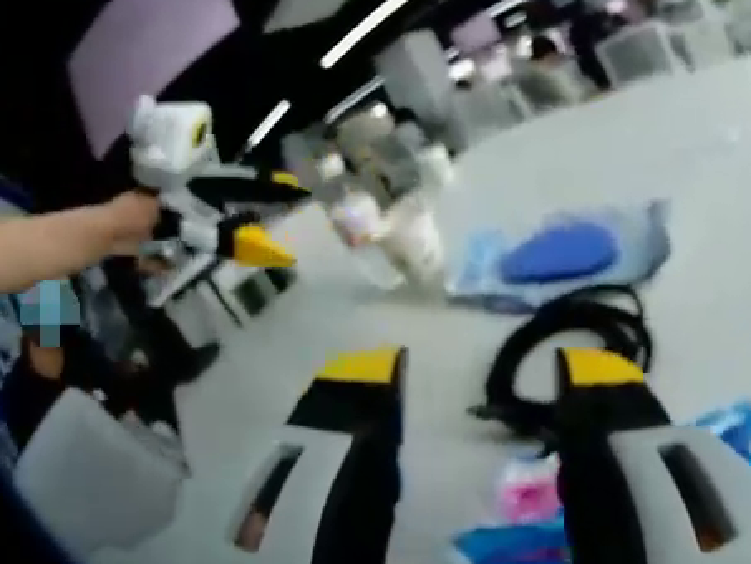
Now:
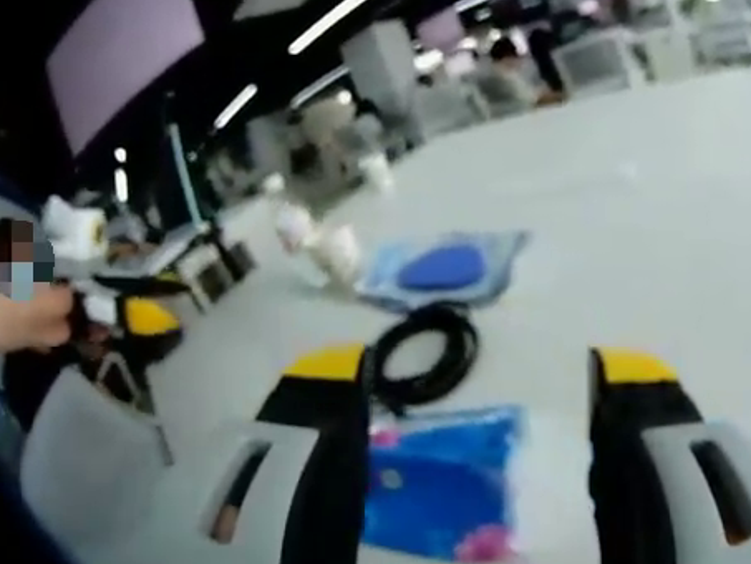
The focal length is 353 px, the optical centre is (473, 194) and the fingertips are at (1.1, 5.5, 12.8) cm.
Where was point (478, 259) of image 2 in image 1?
[606, 237]
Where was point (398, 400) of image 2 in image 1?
[535, 421]
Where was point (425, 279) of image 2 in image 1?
[540, 268]
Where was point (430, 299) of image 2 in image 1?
[555, 290]
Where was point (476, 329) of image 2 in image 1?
[641, 320]
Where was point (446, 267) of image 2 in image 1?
[566, 251]
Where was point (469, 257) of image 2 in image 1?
[594, 236]
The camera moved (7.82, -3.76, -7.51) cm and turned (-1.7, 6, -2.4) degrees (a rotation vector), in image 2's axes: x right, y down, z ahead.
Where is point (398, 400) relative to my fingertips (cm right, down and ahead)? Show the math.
Match in image 1: (535, 421)
Lens distortion: too large to triangulate
Depth by eye ≈ 23.2 cm
Right of the camera ≈ -5.7 cm
Down from the camera ≈ 15.7 cm
Offset = (right, down, depth) - fingertips = (-5.7, 15.7, 23.2) - (1.1, 5.5, 12.8) = (-6.8, 10.2, 10.4) cm
Between the fingers? no
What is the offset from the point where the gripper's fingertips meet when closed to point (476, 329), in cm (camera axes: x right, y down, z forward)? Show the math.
Match in image 1: (641, 320)
Lens distortion: too large to triangulate
Depth by eye ≈ 28.4 cm
Right of the camera ≈ 0.3 cm
Down from the camera ≈ 11.4 cm
Offset = (right, down, depth) - fingertips = (0.3, 11.4, 28.4) - (1.1, 5.5, 12.8) = (-0.8, 5.9, 15.6) cm
Between the fingers? no
